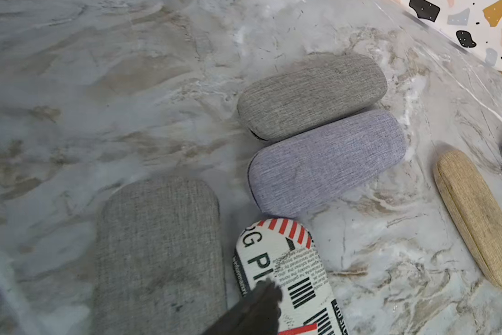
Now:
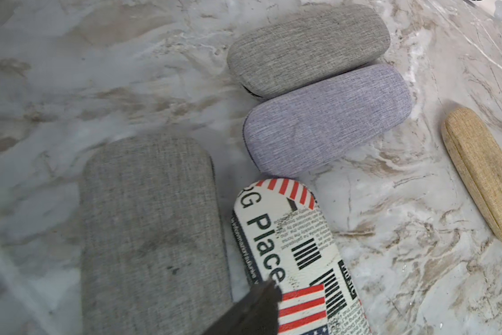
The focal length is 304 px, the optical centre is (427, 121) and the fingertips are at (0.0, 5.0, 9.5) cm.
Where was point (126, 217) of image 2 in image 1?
[137, 255]
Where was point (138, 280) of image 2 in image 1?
[144, 316]
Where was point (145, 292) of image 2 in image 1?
[150, 328]
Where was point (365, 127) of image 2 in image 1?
[361, 169]
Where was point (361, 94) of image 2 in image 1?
[358, 138]
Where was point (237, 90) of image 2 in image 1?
[244, 133]
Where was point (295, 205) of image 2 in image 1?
[293, 245]
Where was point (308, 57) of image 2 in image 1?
[311, 104]
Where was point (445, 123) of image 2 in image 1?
[437, 165]
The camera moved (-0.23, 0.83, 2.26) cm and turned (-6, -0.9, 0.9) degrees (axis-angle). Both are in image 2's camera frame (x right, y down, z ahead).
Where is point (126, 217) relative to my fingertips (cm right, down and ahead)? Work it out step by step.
Match in image 1: (137, 255)
Lens distortion: small
Without the rotation = (137, 255) rotated by (6, 0.9, -0.9) degrees = (159, 221)
Shift in x = 159 - 126 = 33 px
Pixels from centre = 159 - 427 = -268 px
Depth = (focal length * move right - pixels from centre * move ahead) / shift = (304 * (-0.23) - (-268) * 2.26) / 33 = (-69.92 - (-605.68)) / 33 = 535.76 / 33 = 16.2 cm
Right of the camera ≈ -16.1 cm
Down from the camera ≈ 4.8 cm
Offset = (right, down, depth) - fingertips = (-16.1, 4.8, 16.2) - (0.0, 5.0, 9.5) = (-16.1, -0.2, 6.7) cm
Between the fingers? no
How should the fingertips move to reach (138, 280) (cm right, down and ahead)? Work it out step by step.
Match in image 1: (144, 316)
Lens distortion: small
Without the rotation = (144, 316) rotated by (6, 0.9, -0.9) degrees = (171, 275)
Shift in x = 171 - 138 = 33 px
Pixels from centre = 171 - 427 = -256 px
Depth = (focal length * move right - pixels from centre * move ahead) / shift = (304 * (-0.23) - (-256) * 2.26) / 33 = (-69.92 - (-578.56)) / 33 = 508.64 / 33 = 15.4 cm
Right of the camera ≈ -14.7 cm
Down from the camera ≈ 7.5 cm
Offset = (right, down, depth) - fingertips = (-14.7, 7.5, 15.4) - (0.0, 5.0, 9.5) = (-14.7, 2.5, 5.9) cm
Between the fingers? no
